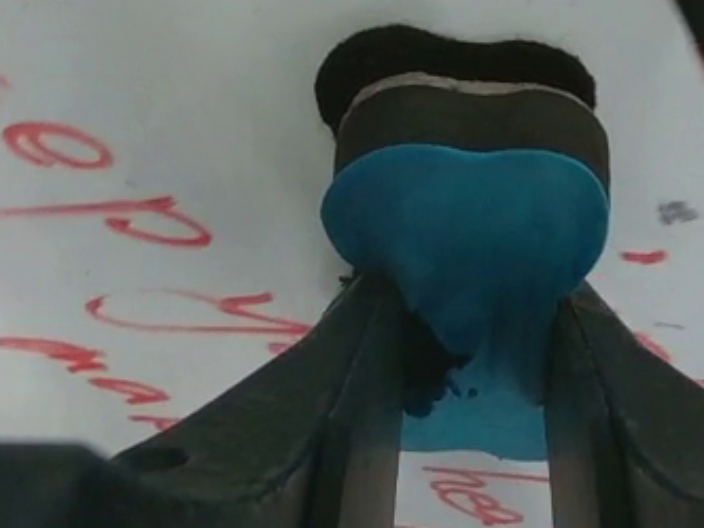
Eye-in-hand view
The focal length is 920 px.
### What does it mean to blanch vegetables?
Boil briefly, then chill in ice water

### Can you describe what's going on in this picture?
A camera looks down past two dark gripper jaws at a white surface covered in red handwriting. Between the jaws is a blue object with a dark, layered end, which looks like a whiteboard eraser. There is also a small grey smudge on the surface to the right.

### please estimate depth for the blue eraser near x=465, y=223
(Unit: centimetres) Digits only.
11.5

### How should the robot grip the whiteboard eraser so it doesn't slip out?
Firmly, by its narrow middle

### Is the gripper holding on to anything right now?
Yes, its jaws are closed around a blue object with a dark underside.

